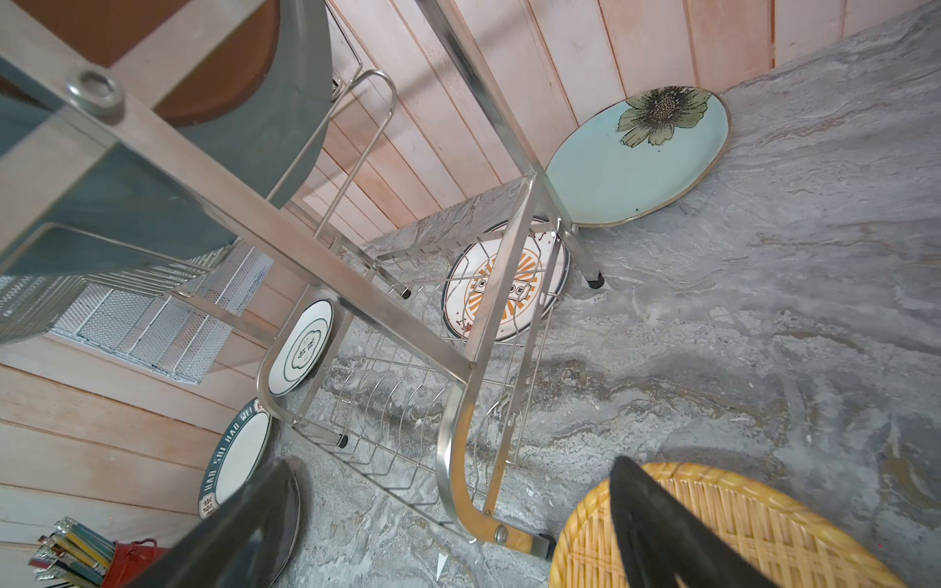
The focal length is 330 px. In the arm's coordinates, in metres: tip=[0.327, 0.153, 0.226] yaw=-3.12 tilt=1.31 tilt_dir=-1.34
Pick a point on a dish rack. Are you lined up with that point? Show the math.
Dish rack: at (426, 433)
Going straight down, the gripper lands at: (642, 561)
Error right in the picture ≈ -0.187 m
Error up in the picture ≈ 0.125 m
Picture right, in the arm's axes = (cos(yaw), sin(yaw)) = (cos(-3.12), sin(-3.12)) = (-1.000, -0.022)
Picture up, in the arm's axes = (-sin(yaw), cos(yaw)) = (0.022, -1.000)
Move = error right * picture right + error up * picture up = -0.187 * (-1.000, -0.022) + 0.125 * (0.022, -1.000) = (0.190, -0.121) m
Target = tip + move = (0.327, 0.153) + (0.190, -0.121) = (0.517, 0.032) m
Length of the move = sqrt(0.190^2 + (-0.121)^2) = 0.225 m
Lined up (within 0.02 m)? 0.225 >= 0.02, so no
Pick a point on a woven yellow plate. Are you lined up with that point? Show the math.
Woven yellow plate: at (802, 552)
Going straight down, the gripper lands at: (642, 561)
Error right in the picture ≈ 0.082 m
Error up in the picture ≈ -0.004 m
Picture right, in the arm's axes = (cos(yaw), sin(yaw)) = (cos(-3.12), sin(-3.12)) = (-1.000, -0.022)
Picture up, in the arm's axes = (-sin(yaw), cos(yaw)) = (0.022, -1.000)
Move = error right * picture right + error up * picture up = 0.082 * (-1.000, -0.022) + (-0.004) * (0.022, -1.000) = (-0.082, 0.002) m
Target = tip + move = (0.327, 0.153) + (-0.082, 0.002) = (0.245, 0.155) m
Length of the move = sqrt((-0.082)^2 + 0.002^2) = 0.082 m
Lined up (within 0.02 m)? 0.082 >= 0.02, so no
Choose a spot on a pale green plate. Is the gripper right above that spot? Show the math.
Pale green plate: at (612, 180)
Going straight down, the gripper lands at: (642, 561)
Error right in the picture ≈ 0.105 m (measured parallel to the ground, though from here the point appears left of the landing spot)
Error up in the picture ≈ 0.337 m
Picture right, in the arm's axes = (cos(yaw), sin(yaw)) = (cos(-3.12), sin(-3.12)) = (-1.000, -0.022)
Picture up, in the arm's axes = (-sin(yaw), cos(yaw)) = (0.022, -1.000)
Move = error right * picture right + error up * picture up = 0.105 * (-1.000, -0.022) + 0.337 * (0.022, -1.000) = (-0.098, -0.339) m
Target = tip + move = (0.327, 0.153) + (-0.098, -0.339) = (0.229, -0.186) m
Length of the move = sqrt((-0.098)^2 + (-0.339)^2) = 0.353 m
Lined up (within 0.02 m)? 0.353 >= 0.02, so no
